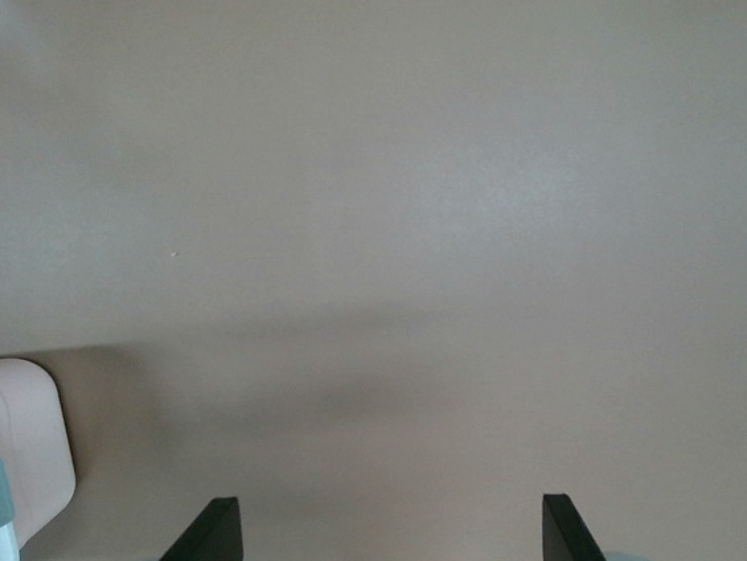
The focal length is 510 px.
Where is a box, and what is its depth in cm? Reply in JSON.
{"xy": [29, 457], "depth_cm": 53.3}
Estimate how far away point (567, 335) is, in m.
0.605
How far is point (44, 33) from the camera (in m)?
0.550
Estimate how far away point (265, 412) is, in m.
0.614
